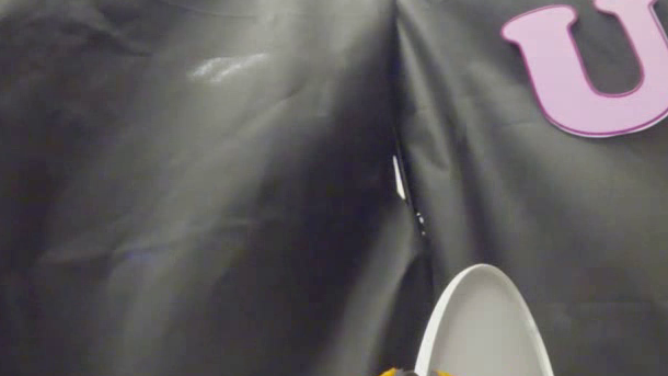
Compute the depth of point (626,322) in camera coordinates. [inches] Use a full sentence.

The distance between the lens and point (626,322) is 14.5 in.

Camera distance of point (640,368) in inches? Use a full sentence.

Point (640,368) is at a depth of 12.9 in.

Looking at this photo, is point (264,48) farther from the camera than point (343,309)? True or false?

true

What's the z-distance of point (332,107) from the camera in inches? Use a full sentence.

The image puts point (332,107) at a depth of 20.8 in.

depth of point (614,293)
[inches] Use a full sentence.

The camera is separated from point (614,293) by 15.5 in.

